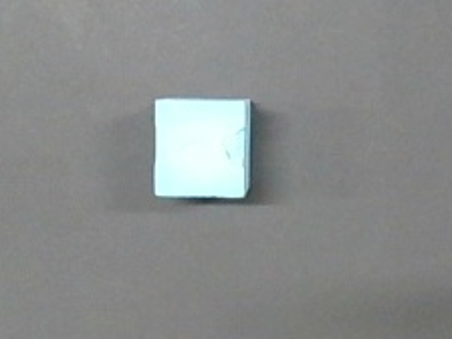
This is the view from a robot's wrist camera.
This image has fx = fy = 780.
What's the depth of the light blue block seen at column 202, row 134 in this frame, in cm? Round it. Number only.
51

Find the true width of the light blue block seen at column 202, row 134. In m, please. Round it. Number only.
0.06

